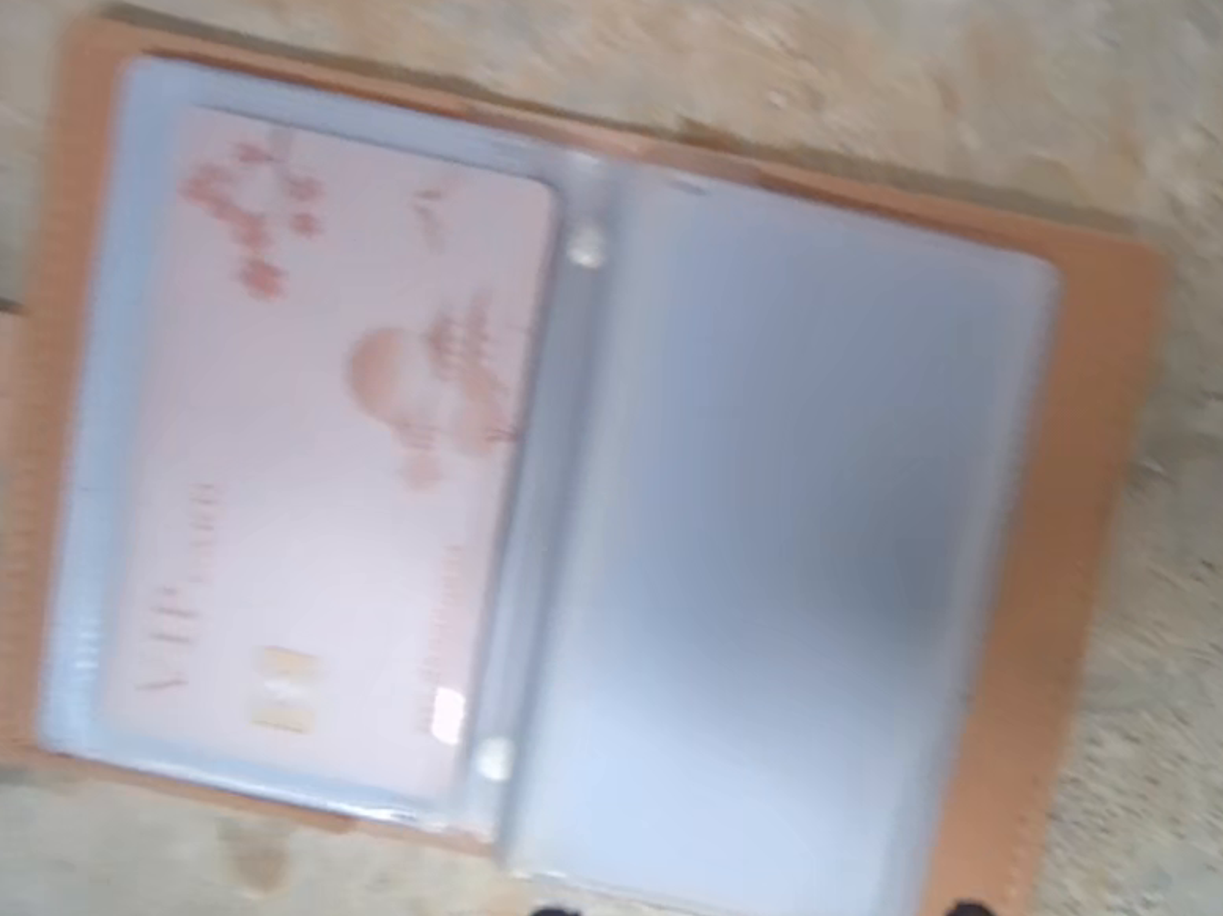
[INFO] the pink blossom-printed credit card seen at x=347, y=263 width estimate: 2.2 inches
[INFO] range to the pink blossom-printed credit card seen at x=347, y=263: 6.2 inches
